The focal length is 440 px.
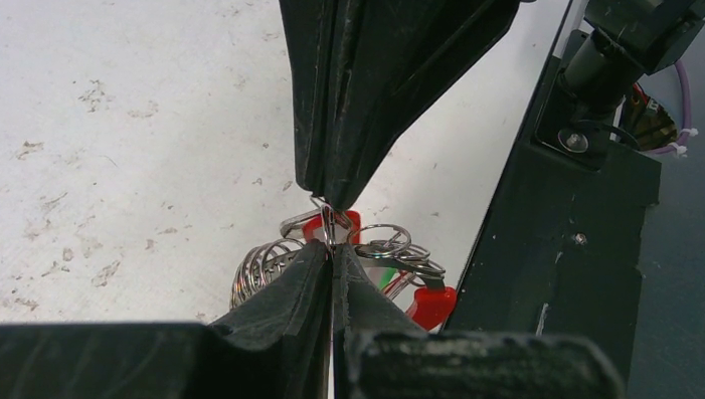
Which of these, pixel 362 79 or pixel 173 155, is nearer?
pixel 362 79

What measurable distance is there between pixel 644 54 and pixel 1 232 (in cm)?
51.5

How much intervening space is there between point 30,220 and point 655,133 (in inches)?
22.71

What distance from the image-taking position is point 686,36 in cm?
34.9

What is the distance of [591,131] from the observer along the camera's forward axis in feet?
1.412

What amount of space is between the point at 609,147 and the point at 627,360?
0.210 m

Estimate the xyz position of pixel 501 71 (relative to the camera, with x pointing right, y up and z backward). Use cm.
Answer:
(16.0, 13.7, -46.9)

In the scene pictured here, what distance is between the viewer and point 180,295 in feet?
0.989

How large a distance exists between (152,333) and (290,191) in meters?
0.326

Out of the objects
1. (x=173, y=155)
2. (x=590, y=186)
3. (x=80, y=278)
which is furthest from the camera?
(x=590, y=186)

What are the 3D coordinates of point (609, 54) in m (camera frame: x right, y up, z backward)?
(0.236, 0.133, -0.399)

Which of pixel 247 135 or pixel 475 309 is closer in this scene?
pixel 475 309

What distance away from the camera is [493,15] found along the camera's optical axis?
0.119 meters

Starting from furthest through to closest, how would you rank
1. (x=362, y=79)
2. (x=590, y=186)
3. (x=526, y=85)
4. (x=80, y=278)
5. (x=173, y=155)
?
(x=526, y=85)
(x=590, y=186)
(x=173, y=155)
(x=80, y=278)
(x=362, y=79)

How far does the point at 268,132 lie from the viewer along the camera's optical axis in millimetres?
384

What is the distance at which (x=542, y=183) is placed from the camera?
1.306ft

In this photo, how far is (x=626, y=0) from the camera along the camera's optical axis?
0.352 meters

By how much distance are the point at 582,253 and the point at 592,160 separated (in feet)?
0.341

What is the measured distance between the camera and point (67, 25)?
0.415m

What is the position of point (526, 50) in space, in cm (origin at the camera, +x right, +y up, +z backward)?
(19.7, 16.9, -49.3)

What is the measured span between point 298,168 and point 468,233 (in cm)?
26.0

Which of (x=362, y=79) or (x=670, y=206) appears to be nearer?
(x=362, y=79)

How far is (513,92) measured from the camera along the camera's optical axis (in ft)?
1.492
